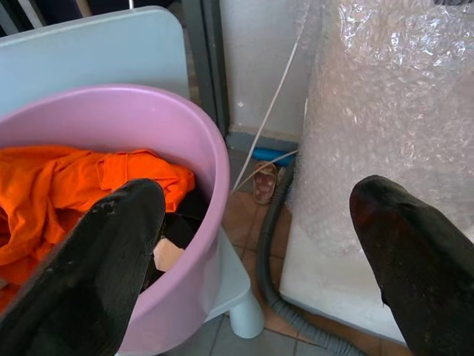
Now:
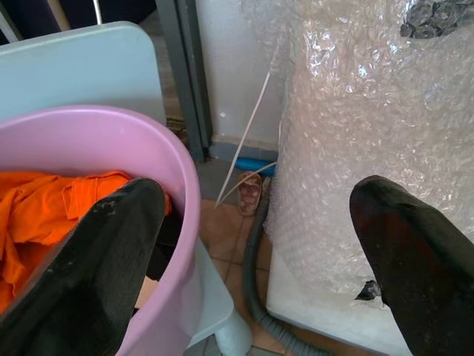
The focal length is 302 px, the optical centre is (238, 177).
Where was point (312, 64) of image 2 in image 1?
[346, 36]
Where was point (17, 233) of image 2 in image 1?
[57, 199]
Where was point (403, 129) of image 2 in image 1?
[432, 96]
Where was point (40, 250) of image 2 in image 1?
[76, 216]
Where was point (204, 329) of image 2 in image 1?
[221, 304]
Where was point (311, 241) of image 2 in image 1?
[334, 212]
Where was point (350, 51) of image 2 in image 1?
[384, 21]
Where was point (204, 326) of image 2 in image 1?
[221, 302]
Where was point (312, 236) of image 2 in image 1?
[335, 206]
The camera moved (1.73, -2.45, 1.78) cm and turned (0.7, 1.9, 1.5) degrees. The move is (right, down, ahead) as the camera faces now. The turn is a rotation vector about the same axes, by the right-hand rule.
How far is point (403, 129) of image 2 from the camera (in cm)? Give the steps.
In image 1: (432, 96)
Lens distortion: small
With the camera's turn undone = (432, 96) rotated by (-0.7, -1.9, -1.5) degrees = (415, 97)
Shift in y = 97 - 129 = -32 px
Pixels from centre = 97 - 177 = -80 px
Depth = (focal length * move down - pixels from centre * move ahead) / shift = (302 * (-2.45) - (-80) * 1.78) / (-32) = (-739.9 - (-142.4)) / (-32) = -597.5 / (-32) = 18.7 cm
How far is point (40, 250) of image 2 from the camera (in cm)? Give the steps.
In image 1: (76, 216)
Lens distortion: small
With the camera's turn undone = (76, 216) rotated by (-0.7, -1.9, -1.5) degrees = (64, 225)
Shift in y = 225 - 250 = -25 px
Pixels from centre = 225 - 177 = 48 px
Depth = (focal length * move down - pixels from centre * move ahead) / shift = (302 * (-2.45) - 48 * 1.78) / (-25) = (-739.9 - 85.44) / (-25) = -825.34 / (-25) = 33.0 cm
